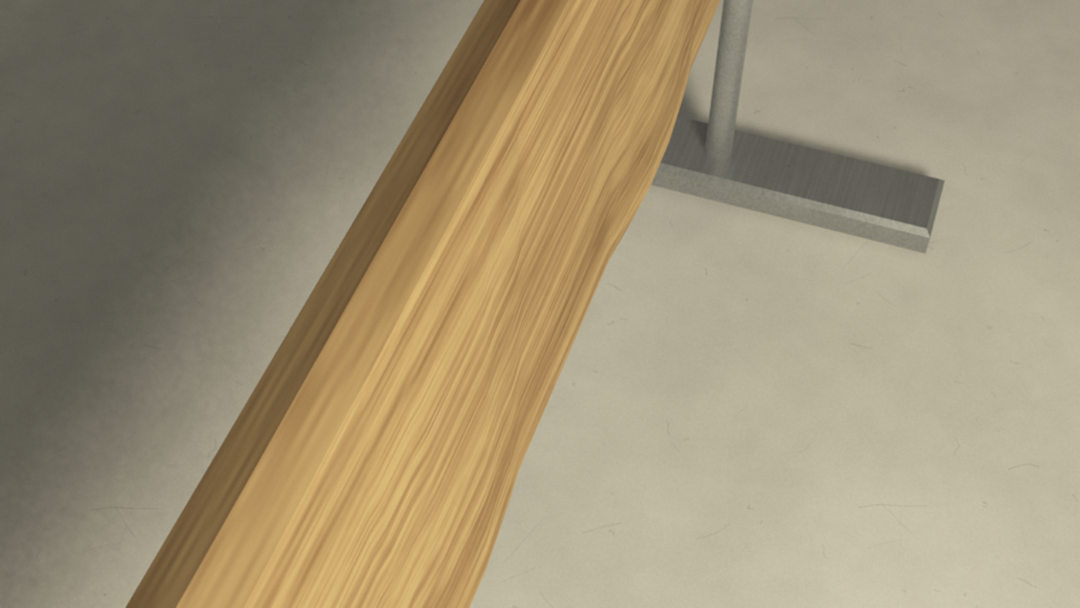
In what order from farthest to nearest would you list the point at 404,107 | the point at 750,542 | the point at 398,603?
1. the point at 404,107
2. the point at 750,542
3. the point at 398,603

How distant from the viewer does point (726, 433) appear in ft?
1.660

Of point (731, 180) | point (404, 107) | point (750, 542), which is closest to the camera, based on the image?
point (750, 542)

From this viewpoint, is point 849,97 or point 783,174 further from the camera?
point 849,97

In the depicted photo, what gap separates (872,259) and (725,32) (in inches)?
3.80

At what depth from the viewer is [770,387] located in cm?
51.8

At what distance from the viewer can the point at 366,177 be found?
0.580 metres

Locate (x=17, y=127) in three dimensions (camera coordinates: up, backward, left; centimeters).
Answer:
(6.6, -59.5, 19.6)

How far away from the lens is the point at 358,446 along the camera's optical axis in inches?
8.72

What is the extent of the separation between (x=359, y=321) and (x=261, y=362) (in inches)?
12.11

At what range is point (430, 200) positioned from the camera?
0.239m

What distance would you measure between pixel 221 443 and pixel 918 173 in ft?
0.856

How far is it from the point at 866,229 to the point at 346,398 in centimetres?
37.1

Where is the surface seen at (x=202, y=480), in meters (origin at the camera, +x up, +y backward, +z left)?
(-0.023, -0.206, 0.044)

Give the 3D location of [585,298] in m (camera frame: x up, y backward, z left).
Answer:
(0.001, -0.345, -0.010)

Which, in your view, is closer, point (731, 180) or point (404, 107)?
point (731, 180)

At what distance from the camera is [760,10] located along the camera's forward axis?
2.118 feet

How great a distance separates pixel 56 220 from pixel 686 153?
0.741ft

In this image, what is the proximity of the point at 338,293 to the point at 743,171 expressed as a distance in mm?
359

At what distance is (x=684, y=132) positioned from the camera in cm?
58.0

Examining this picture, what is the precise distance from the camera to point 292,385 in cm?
21.5

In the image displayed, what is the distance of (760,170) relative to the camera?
1.862 ft
